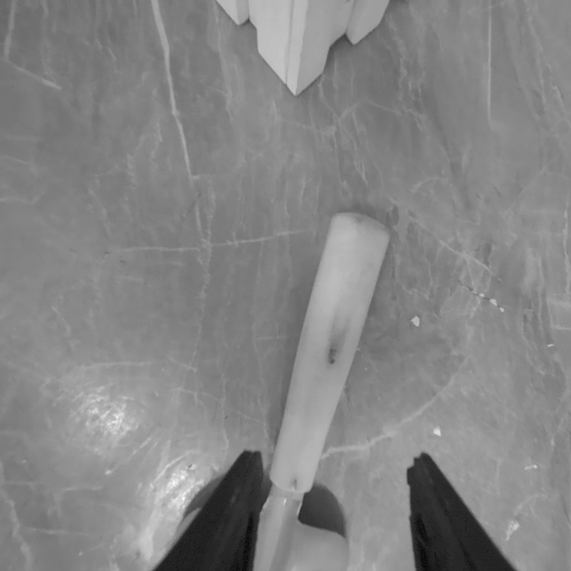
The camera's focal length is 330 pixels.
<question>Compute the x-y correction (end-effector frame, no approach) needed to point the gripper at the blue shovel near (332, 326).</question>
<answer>0.1cm to the right, then 1.9cm up</answer>
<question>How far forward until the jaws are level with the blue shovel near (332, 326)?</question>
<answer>4.2cm</answer>
